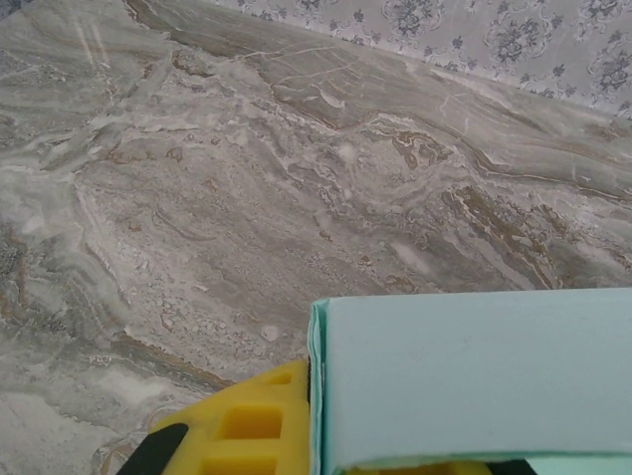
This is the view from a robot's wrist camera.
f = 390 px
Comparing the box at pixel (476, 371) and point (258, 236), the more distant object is point (258, 236).
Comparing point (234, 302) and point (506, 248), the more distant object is point (506, 248).
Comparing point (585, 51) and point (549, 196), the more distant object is point (585, 51).
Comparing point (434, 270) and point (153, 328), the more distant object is point (434, 270).
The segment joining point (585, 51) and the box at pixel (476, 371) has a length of 47.8 centimeters.
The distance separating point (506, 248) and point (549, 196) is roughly 8.2 centimeters.
